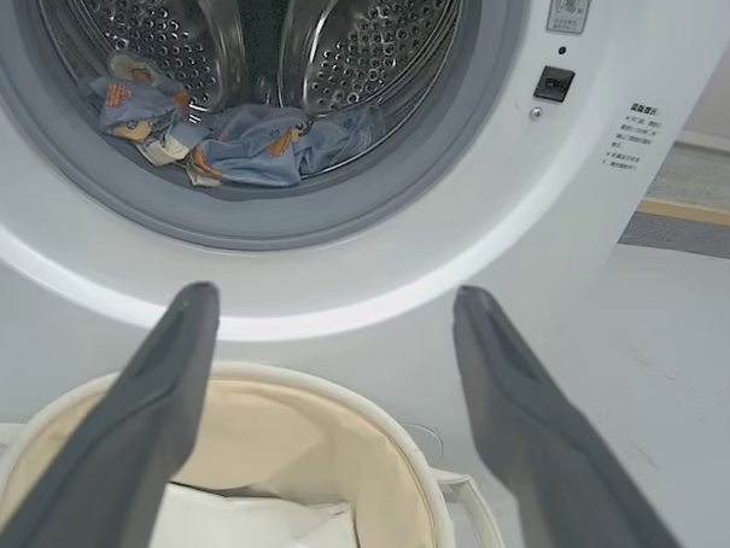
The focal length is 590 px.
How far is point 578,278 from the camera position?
1.579 feet

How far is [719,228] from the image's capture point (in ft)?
4.21

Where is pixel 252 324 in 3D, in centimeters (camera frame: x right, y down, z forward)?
(-9.3, 4.2, 49.4)

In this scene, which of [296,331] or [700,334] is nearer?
[296,331]

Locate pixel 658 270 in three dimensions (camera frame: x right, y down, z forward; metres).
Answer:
(0.578, -0.006, 1.172)

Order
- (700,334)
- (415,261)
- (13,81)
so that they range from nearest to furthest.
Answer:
(13,81) → (415,261) → (700,334)

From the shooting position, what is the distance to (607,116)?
0.39 m

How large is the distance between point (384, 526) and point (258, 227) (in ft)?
0.86

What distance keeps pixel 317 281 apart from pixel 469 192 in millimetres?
141

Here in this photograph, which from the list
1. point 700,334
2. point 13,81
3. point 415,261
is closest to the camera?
point 13,81

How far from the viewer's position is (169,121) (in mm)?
468

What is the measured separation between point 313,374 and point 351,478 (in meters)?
0.10

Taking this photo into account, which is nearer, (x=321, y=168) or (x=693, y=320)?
(x=321, y=168)

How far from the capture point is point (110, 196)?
16.44 inches

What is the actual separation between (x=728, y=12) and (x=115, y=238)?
442 mm

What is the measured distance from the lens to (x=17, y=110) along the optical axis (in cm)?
36.7

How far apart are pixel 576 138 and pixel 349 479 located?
34.9 cm

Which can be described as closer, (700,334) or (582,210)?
(582,210)

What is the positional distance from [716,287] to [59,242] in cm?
117.1

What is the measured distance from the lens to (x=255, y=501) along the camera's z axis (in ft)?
1.79

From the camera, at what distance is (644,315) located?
1.04 metres

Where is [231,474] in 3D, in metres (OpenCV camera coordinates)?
(-0.119, 0.179, 0.535)

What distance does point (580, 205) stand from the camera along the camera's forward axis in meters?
0.44
